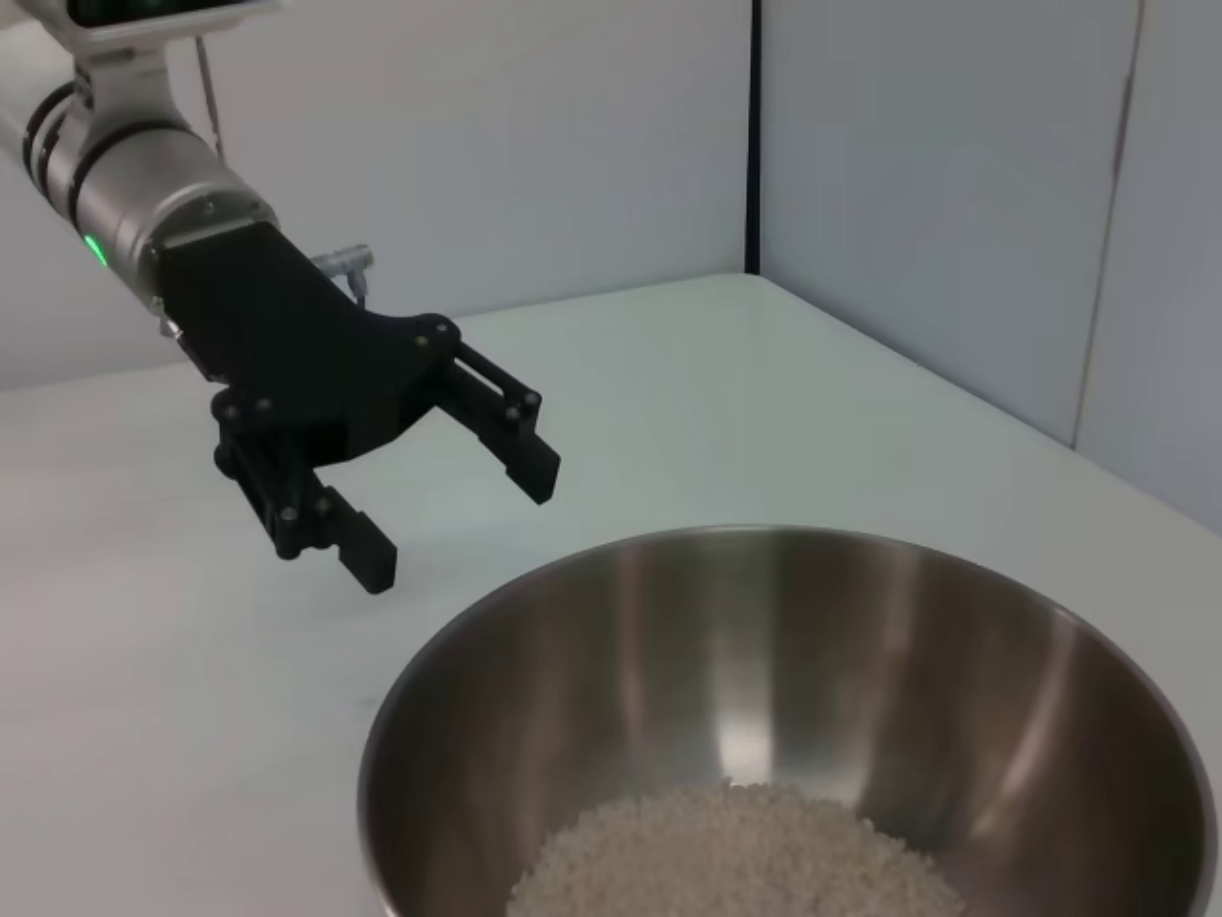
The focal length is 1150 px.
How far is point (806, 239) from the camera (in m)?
0.891
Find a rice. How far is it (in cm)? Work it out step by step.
Location: (736, 851)
Edges: (541, 852), (917, 852)
Size in pixels = 917 - 541 = 376 px
True size ≈ 12.2 cm
Depth = focal length * true size / size in pixels = 1150 * 12.2 / 376 = 37.3 cm
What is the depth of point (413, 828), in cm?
32.5
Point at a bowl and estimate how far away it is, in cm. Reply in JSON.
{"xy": [764, 631], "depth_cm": 41.6}
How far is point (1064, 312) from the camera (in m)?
0.640
